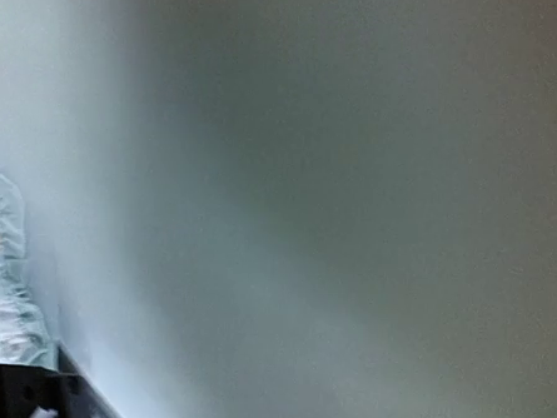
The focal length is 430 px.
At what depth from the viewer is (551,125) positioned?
7.6 cm

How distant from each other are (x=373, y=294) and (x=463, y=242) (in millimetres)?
31

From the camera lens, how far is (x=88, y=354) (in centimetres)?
26.6

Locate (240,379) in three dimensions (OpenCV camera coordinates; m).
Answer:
(-0.015, 0.069, 0.164)

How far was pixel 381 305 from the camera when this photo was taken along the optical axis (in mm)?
114

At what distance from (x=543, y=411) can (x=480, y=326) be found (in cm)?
3.1

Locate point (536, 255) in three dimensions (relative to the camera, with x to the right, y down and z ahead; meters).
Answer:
(0.057, 0.011, 0.084)

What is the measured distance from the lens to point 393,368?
0.379 feet

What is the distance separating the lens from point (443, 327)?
0.337 feet

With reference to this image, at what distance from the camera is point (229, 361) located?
0.543 ft

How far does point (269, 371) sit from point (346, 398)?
0.110 feet

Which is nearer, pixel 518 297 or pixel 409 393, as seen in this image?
pixel 518 297

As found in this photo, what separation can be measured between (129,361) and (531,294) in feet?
0.689

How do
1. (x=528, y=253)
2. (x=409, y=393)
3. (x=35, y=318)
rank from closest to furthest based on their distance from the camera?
(x=528, y=253)
(x=409, y=393)
(x=35, y=318)

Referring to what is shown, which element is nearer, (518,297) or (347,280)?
(518,297)

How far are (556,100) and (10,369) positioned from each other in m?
0.193

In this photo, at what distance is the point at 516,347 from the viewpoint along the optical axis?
91mm

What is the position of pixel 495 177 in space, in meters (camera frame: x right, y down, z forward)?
(0.047, -0.007, 0.086)

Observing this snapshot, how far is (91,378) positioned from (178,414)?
0.113m

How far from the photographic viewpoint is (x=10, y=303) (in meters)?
0.225

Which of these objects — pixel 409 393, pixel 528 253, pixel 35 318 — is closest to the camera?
pixel 528 253

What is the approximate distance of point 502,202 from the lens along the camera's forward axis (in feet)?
0.283
